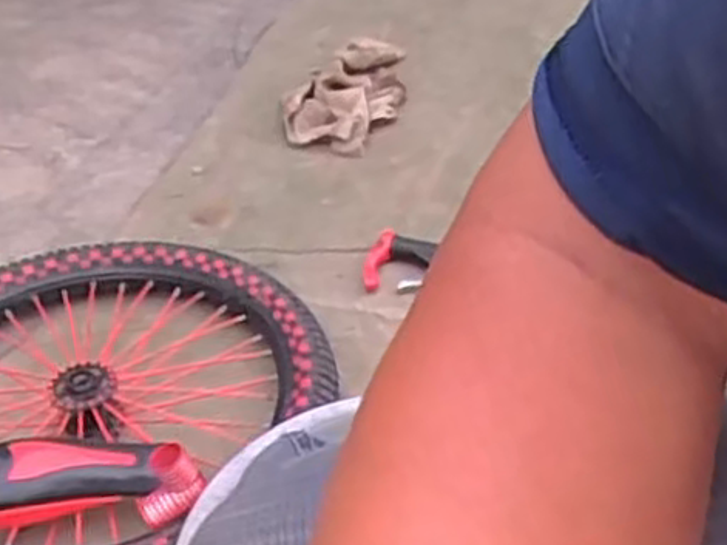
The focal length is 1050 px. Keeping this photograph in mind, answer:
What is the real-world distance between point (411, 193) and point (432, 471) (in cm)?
108.0

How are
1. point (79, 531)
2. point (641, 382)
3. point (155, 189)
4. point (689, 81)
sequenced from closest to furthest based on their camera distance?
point (689, 81)
point (641, 382)
point (79, 531)
point (155, 189)

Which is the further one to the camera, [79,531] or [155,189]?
[155,189]

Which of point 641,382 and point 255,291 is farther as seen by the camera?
point 255,291

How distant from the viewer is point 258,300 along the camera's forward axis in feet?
3.669

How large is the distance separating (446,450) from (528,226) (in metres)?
0.061

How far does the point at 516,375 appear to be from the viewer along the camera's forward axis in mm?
247

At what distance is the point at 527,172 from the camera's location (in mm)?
270

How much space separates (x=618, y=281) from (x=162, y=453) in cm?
69.9

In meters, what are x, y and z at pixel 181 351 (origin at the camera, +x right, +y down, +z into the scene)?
(-0.188, 0.081, 1.064)

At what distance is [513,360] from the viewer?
0.249 metres

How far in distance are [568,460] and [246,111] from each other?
128.9 cm

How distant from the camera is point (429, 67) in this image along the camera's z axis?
58.45 inches

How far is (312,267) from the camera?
48.09 inches

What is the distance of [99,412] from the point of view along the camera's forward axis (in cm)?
101.0

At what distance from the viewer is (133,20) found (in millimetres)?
1714

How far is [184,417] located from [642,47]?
2.754 feet

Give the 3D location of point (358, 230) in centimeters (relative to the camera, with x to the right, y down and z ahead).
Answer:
(-0.7, -5.0, 127.4)

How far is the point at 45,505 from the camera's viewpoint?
0.903m

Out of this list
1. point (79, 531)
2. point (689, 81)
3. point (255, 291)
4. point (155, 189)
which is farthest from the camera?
point (155, 189)

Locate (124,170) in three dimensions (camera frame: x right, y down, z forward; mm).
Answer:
(-324, -137, 1405)

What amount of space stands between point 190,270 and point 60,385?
0.212 metres

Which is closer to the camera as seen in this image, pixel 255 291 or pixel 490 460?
pixel 490 460
